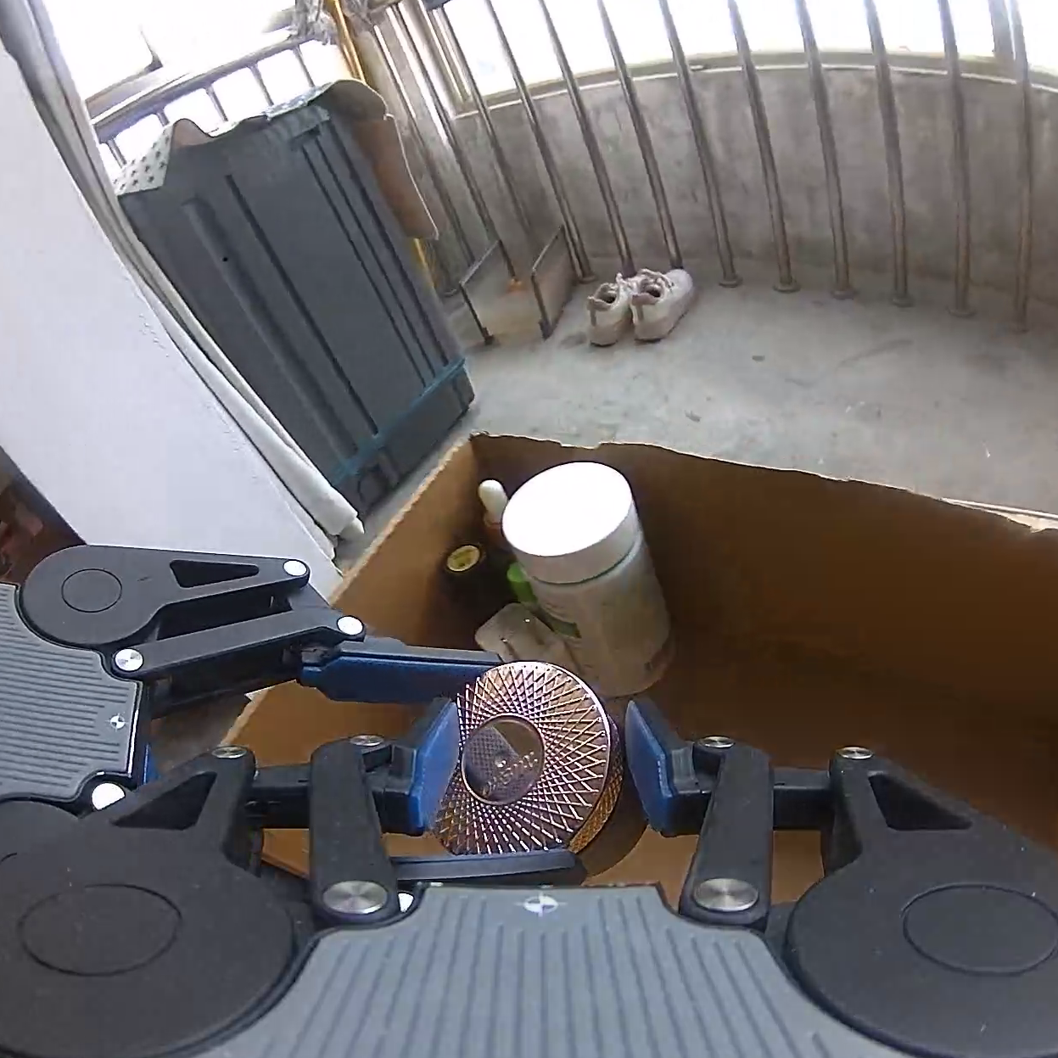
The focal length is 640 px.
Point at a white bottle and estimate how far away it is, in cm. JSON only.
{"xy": [572, 525], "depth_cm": 23.3}
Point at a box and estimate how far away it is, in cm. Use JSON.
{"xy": [1020, 667], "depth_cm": 18.7}
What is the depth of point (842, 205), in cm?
106.6
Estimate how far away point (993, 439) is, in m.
0.840
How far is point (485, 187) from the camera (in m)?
1.499
